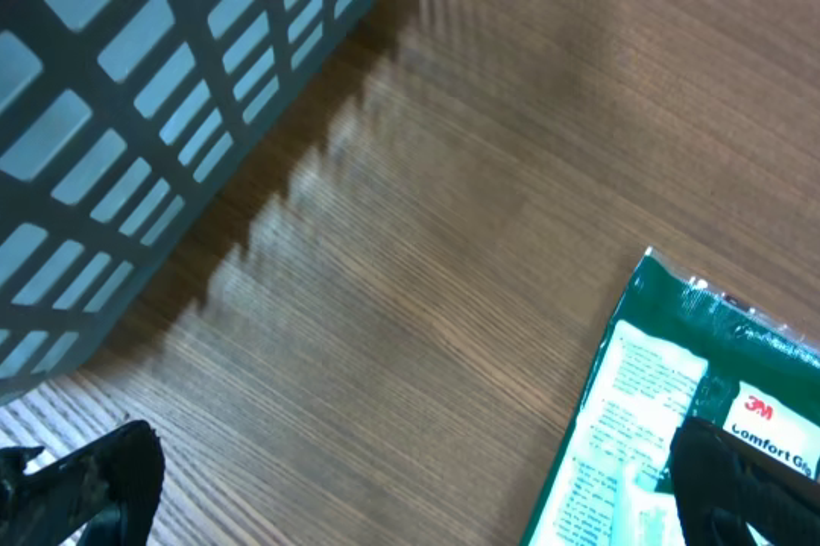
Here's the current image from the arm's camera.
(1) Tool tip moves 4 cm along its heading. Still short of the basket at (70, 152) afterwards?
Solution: yes
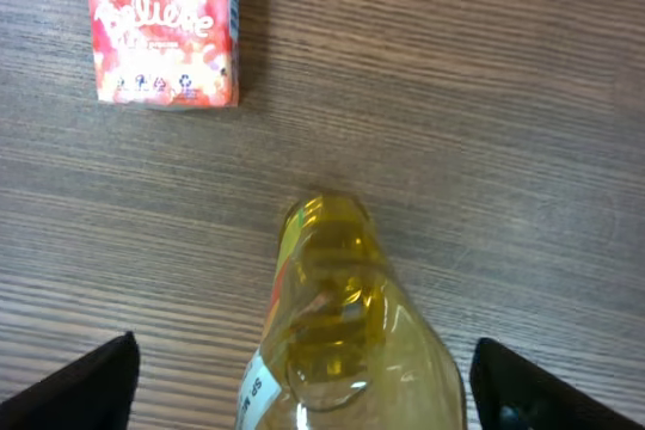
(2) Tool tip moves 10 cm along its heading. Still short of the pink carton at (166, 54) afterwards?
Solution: no
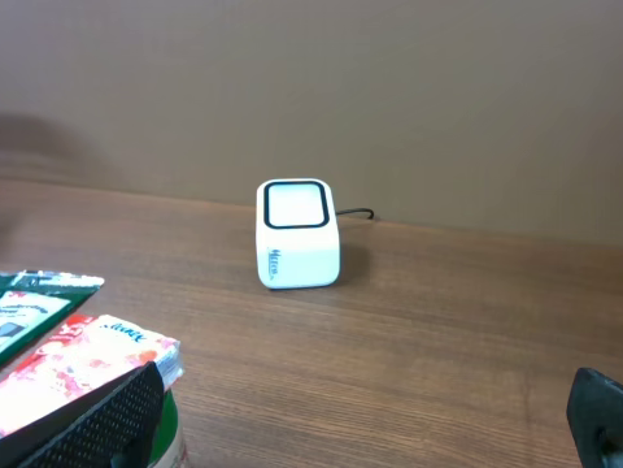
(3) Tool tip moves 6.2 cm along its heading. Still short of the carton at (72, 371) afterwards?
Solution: yes
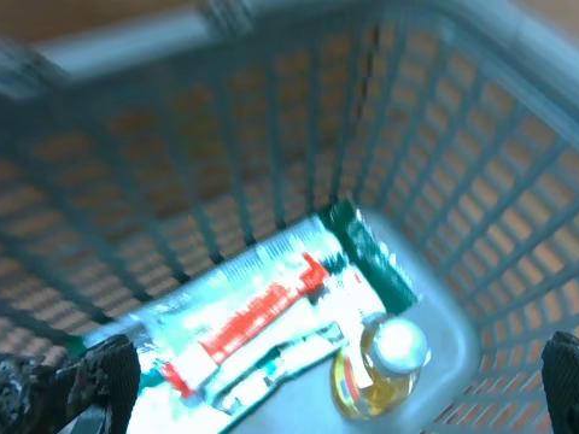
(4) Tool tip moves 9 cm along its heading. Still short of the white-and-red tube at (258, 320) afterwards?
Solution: yes
